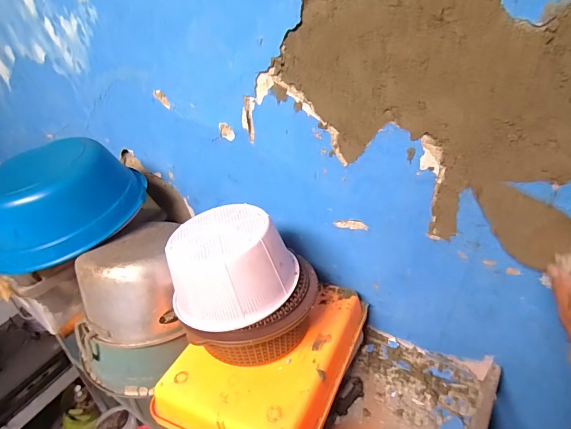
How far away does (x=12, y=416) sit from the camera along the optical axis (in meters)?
1.71

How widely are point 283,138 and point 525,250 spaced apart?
1.307ft

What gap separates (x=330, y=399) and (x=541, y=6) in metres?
0.55

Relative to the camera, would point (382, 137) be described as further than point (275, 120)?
No

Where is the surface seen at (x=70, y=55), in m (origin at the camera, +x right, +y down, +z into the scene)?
(-0.499, -0.367, 0.858)

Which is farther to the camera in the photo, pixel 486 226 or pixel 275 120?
pixel 275 120

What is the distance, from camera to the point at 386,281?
0.70 metres

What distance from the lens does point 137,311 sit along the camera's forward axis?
63.5 cm

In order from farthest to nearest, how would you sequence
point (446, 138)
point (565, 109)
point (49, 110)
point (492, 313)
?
1. point (49, 110)
2. point (492, 313)
3. point (446, 138)
4. point (565, 109)

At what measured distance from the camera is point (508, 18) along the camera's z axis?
0.41 metres

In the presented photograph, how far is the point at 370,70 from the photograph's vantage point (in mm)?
513

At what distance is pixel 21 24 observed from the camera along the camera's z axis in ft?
2.97

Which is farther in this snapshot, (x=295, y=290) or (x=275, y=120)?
(x=275, y=120)

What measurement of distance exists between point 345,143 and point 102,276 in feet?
1.49

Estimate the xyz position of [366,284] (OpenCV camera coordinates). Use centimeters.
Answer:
(15.4, 13.3, 72.3)

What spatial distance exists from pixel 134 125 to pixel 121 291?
441 mm

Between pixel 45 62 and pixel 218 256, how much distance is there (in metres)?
0.79

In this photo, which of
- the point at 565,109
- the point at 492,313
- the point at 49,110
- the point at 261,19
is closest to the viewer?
the point at 565,109

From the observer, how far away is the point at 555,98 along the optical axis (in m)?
0.42

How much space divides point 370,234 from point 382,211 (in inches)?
2.12

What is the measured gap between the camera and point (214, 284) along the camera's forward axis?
51.0 centimetres

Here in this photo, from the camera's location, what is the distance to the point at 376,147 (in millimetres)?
569

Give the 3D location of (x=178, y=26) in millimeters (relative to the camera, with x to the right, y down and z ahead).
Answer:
(-187, -327, 653)
